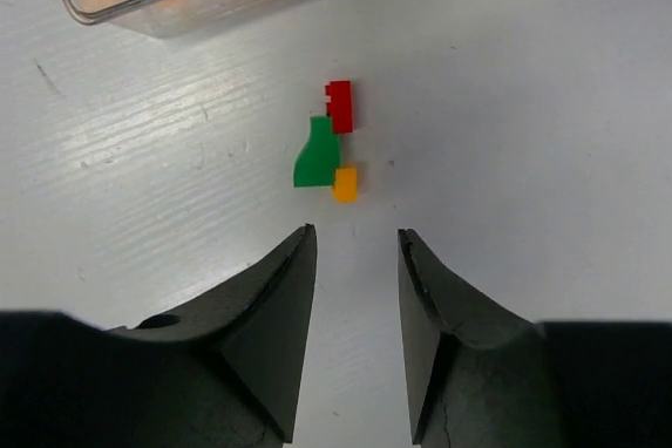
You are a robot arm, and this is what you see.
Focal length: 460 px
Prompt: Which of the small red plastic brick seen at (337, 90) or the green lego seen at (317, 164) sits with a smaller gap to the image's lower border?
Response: the green lego

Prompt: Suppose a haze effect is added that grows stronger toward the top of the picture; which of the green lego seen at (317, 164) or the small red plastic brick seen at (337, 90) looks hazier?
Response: the small red plastic brick

